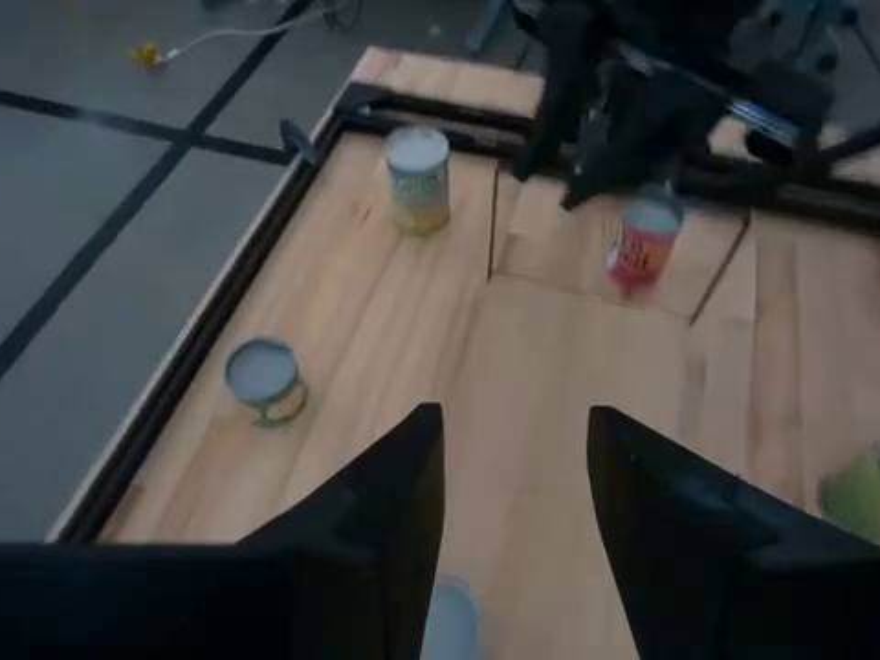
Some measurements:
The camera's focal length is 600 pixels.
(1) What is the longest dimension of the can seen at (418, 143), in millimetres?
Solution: 113 mm
